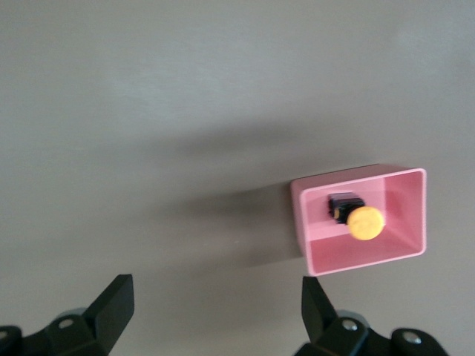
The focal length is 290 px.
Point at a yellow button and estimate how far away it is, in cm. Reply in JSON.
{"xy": [365, 222], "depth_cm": 31.4}
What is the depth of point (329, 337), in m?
0.099
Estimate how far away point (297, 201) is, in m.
0.344
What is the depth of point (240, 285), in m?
0.410
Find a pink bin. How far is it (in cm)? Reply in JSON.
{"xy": [393, 189], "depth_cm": 37.6}
